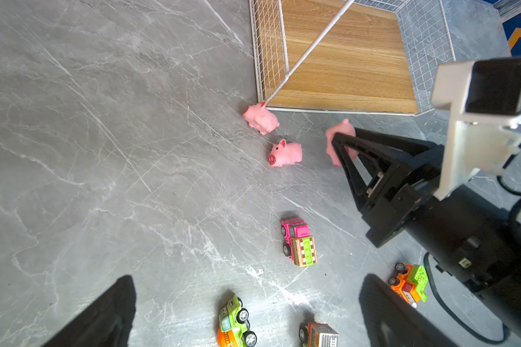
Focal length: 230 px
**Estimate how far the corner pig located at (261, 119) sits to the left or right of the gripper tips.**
right: 2 cm

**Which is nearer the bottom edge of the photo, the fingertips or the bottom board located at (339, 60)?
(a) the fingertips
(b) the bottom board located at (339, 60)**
a

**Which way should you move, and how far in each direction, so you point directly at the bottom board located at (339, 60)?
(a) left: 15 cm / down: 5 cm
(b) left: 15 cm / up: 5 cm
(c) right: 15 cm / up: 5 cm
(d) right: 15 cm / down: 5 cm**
c

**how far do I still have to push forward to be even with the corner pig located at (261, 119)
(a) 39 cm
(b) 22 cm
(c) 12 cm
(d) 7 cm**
b

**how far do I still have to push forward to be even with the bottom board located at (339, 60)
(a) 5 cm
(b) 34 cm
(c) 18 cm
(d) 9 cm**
b

